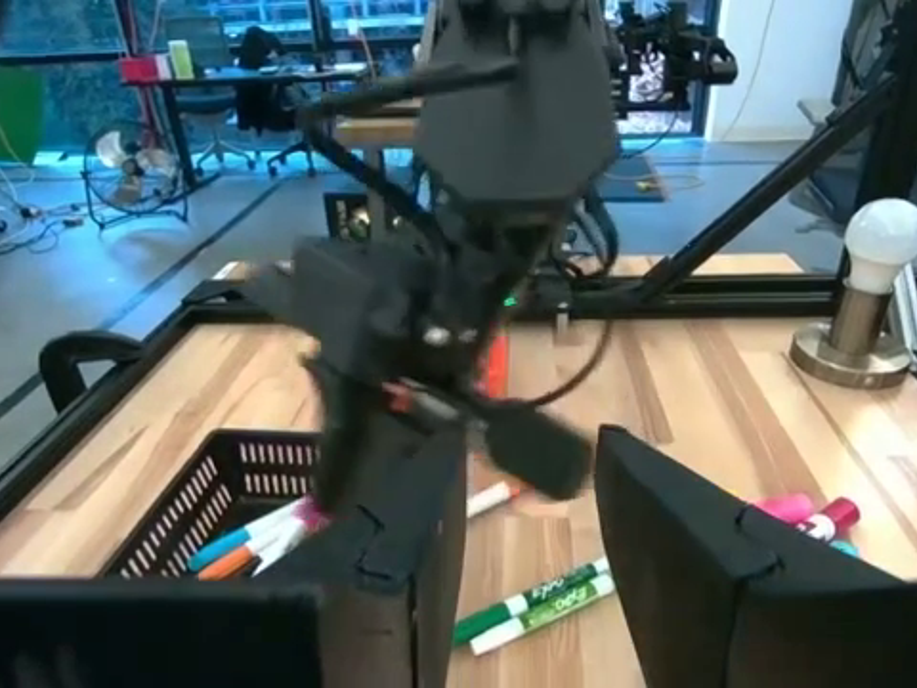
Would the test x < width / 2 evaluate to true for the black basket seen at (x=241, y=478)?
Yes.
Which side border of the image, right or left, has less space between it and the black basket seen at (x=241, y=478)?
Left.
